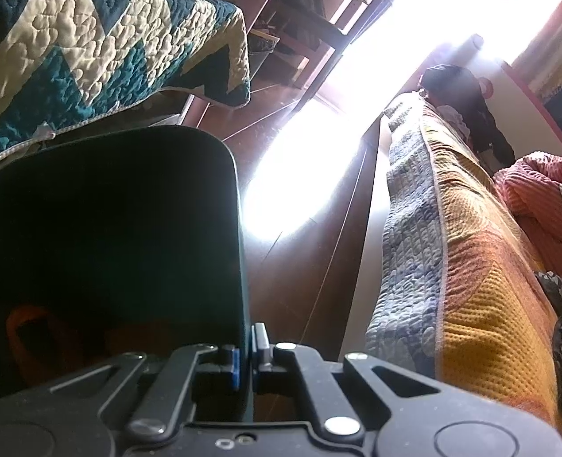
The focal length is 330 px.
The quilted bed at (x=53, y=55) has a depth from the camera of 0.24 m.
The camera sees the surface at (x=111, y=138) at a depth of 0.18 m.
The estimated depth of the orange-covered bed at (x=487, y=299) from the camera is 0.23 m.
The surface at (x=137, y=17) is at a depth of 0.32 m.
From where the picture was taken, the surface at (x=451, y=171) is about 0.47 m away.
